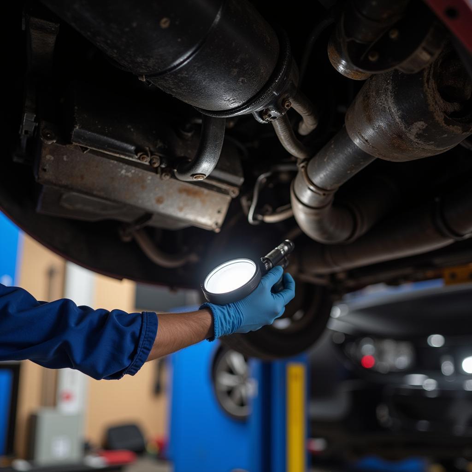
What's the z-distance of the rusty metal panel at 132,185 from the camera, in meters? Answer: It's about 1.278 m away.
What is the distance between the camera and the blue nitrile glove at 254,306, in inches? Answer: It's about 46.0 in away.
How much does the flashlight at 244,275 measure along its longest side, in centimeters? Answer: Best guess, 17.0 cm.
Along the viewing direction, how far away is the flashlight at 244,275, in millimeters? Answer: About 1171 mm.
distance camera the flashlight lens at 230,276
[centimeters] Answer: Approximately 119.8 cm.
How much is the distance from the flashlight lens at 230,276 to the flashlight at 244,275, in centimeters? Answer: 3.5 cm or so.
